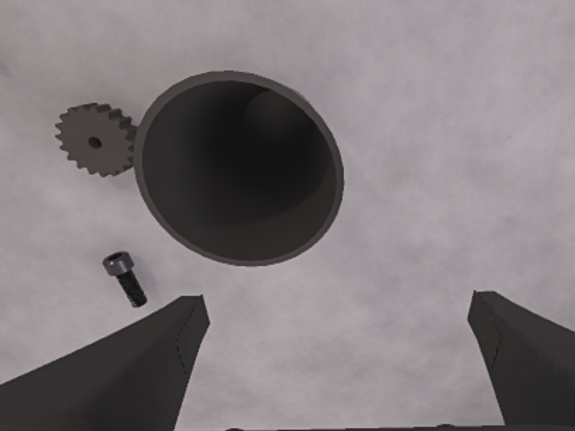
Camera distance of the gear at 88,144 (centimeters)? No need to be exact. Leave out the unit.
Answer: 23
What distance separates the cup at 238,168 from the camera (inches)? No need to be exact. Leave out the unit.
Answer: 8
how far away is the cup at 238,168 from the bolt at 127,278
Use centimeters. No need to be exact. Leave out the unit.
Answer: 15
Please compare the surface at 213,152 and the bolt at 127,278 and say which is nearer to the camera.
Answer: surface at 213,152
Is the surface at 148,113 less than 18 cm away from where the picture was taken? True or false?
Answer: true
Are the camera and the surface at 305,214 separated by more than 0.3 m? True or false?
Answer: false
